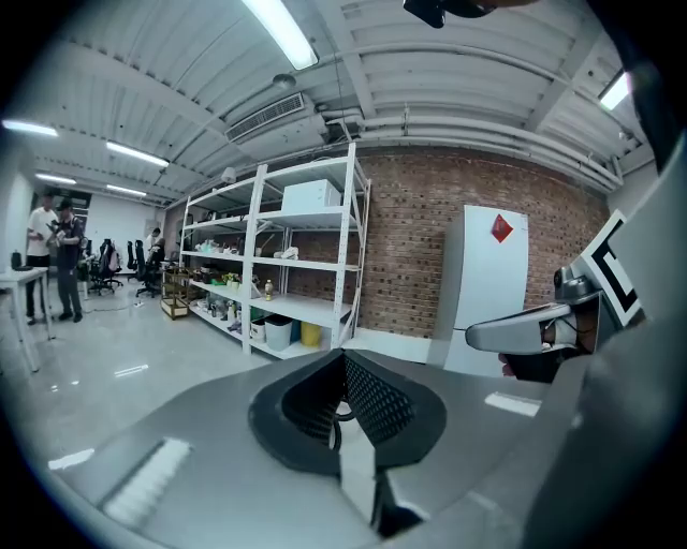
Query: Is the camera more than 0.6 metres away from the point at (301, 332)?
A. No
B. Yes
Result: B
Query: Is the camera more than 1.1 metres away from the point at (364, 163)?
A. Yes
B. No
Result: A
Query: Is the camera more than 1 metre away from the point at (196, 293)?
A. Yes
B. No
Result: A
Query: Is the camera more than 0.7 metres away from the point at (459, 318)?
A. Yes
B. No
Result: A
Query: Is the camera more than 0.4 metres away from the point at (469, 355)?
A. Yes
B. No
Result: A
